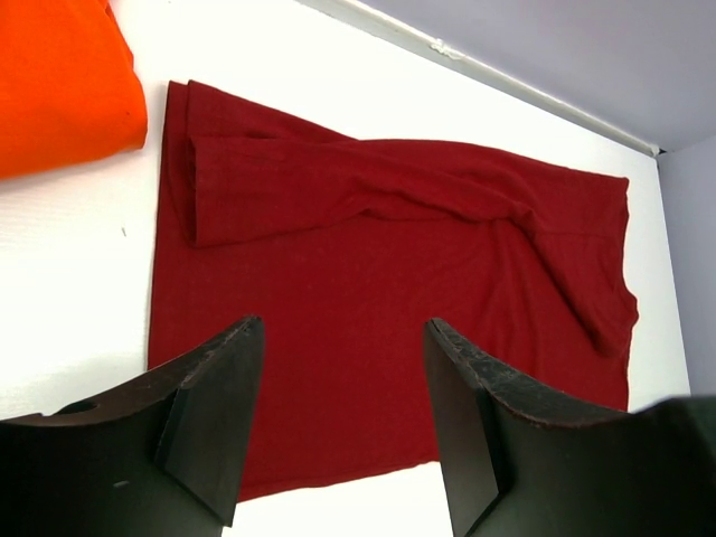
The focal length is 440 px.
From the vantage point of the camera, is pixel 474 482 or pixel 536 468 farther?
pixel 474 482

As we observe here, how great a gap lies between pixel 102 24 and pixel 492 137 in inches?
16.46

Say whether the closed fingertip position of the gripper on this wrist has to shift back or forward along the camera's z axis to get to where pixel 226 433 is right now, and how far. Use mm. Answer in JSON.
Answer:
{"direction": "back", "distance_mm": 42}

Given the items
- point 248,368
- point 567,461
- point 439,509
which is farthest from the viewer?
point 439,509

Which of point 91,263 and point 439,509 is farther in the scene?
point 439,509

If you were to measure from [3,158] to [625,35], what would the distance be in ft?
2.044

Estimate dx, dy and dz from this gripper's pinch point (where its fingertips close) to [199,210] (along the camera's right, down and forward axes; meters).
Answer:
(-0.111, -0.062, 0.166)

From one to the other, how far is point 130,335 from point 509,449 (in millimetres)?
290

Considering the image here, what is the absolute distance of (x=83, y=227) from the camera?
0.947 feet

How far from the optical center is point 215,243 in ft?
1.067

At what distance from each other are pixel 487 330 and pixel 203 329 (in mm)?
295

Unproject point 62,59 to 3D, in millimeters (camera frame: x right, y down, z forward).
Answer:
(-170, -122, 245)

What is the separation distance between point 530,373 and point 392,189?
26.5 cm

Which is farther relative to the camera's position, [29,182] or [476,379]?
[29,182]

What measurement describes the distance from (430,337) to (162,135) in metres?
0.284

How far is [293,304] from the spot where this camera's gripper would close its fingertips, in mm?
216

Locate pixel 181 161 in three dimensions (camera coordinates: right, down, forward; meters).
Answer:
(-0.133, -0.084, 0.324)

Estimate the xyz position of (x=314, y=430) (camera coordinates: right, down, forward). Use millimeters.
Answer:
(-37, 125, 351)

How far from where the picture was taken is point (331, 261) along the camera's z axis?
38.5cm

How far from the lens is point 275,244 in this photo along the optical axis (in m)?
0.359

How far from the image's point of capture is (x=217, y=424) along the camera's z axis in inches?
3.97

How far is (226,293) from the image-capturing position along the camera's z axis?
331 millimetres

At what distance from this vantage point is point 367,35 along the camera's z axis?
0.453 metres

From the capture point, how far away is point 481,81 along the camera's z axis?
55.0 cm

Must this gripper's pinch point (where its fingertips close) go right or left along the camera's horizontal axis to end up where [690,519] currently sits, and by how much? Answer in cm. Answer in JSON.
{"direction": "right", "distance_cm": 3.2}

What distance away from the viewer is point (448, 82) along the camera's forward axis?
50.7 centimetres

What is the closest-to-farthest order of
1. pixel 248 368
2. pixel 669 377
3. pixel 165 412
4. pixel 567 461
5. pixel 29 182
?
pixel 567 461
pixel 165 412
pixel 248 368
pixel 29 182
pixel 669 377
